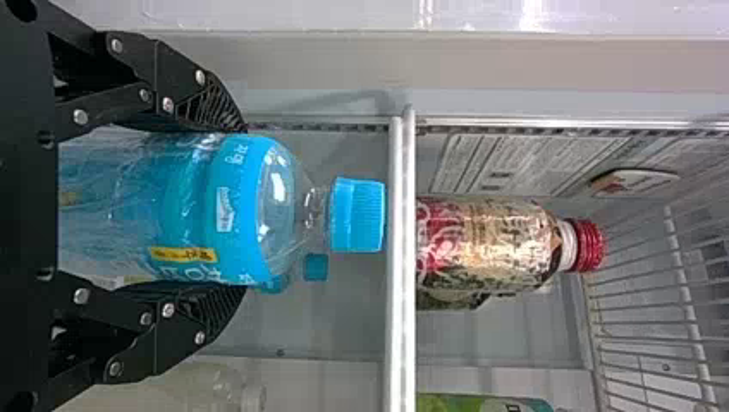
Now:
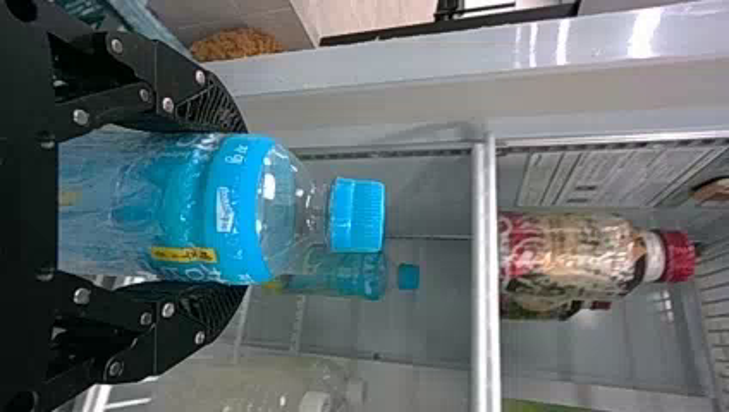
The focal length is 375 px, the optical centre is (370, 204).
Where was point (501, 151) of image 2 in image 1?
[420, 130]
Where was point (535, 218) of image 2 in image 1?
[455, 205]
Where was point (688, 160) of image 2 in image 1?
[594, 150]
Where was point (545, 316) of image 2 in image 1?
[456, 306]
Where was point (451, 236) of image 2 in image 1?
hidden
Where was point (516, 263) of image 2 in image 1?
[435, 254]
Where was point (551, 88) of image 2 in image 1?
[478, 57]
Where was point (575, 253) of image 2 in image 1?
[495, 243]
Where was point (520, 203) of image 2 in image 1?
[435, 189]
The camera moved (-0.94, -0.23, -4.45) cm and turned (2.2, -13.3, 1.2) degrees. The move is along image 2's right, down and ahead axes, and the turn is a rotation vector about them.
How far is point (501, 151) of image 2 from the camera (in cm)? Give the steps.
Same point in image 1: (420, 130)
Lens distortion: small
With the camera's turn undone = (420, 130) rotated by (-2.2, 13.3, -1.2) degrees = (511, 139)
Shift in y = 139 − 151 = -12 px
Pixels from centre = 139 − 204 = -65 px
Depth = (focal length × move down − pixels from centre × move ahead) ÷ shift = (375 × (-0.23) − (-65) × (-4.45)) ÷ (-12) = (-86.25 − 289.25) ÷ (-12) = -375.5 ÷ (-12) = 31.3 cm
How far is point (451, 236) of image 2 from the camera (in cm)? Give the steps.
Same point in image 1: hidden, so can't triangulate
Estimated depth ≈ 56.9 cm
